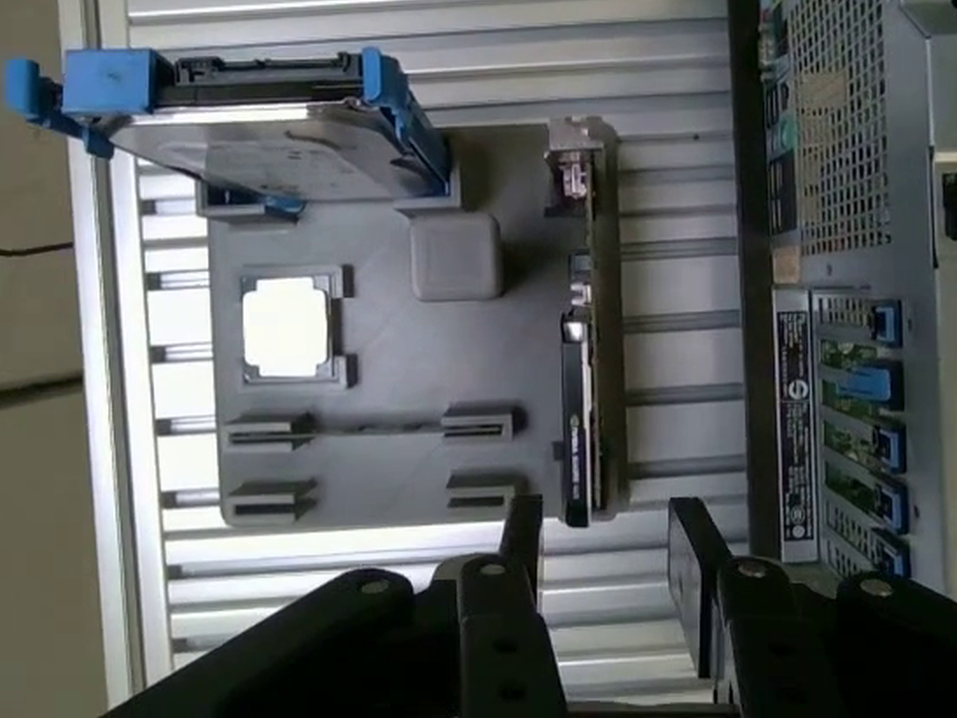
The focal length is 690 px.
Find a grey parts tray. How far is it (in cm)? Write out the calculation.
Position in the image: (424, 410)
Edge pixels: (395, 207), (410, 522)
Span in pixels = sqrt((410 - 395)**2 + (522 - 207)**2) = 315 px
Real span ~ 16.7 cm
Distance from the camera = focal length * real span / span in pixels = 690 * 16.7 / 315 = 36.6 cm
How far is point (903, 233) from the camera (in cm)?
21.9
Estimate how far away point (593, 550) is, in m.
0.375
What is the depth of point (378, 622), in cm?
9.9
